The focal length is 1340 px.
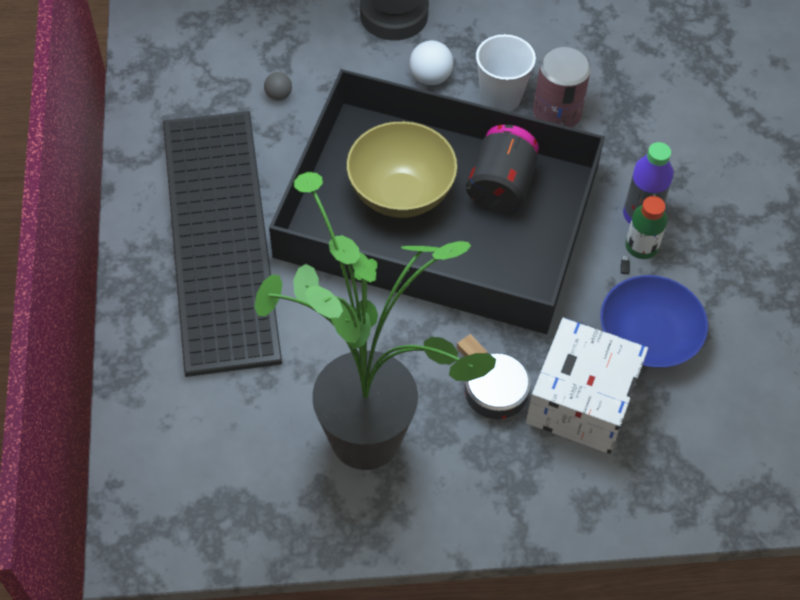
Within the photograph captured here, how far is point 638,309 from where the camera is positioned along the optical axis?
1846 millimetres

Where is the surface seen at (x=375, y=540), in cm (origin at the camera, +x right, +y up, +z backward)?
(-3.1, -29.9, -166.7)

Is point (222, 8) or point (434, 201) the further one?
point (222, 8)

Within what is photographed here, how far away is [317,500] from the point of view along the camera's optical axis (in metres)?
1.694

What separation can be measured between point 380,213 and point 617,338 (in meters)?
0.405

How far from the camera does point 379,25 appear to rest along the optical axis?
2079 millimetres

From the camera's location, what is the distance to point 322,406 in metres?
1.633

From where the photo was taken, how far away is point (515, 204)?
189.0cm

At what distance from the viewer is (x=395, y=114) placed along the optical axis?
79.32 inches

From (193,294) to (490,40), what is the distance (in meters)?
0.584

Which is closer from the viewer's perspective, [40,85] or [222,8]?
[40,85]

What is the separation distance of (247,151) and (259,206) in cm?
9.9

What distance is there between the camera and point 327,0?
2.148 metres

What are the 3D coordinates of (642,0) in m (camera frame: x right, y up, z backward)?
(0.391, 0.483, -2.159)

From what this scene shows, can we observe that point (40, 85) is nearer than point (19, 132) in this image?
Yes

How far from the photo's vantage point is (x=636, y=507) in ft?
5.564

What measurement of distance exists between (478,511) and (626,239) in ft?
1.531

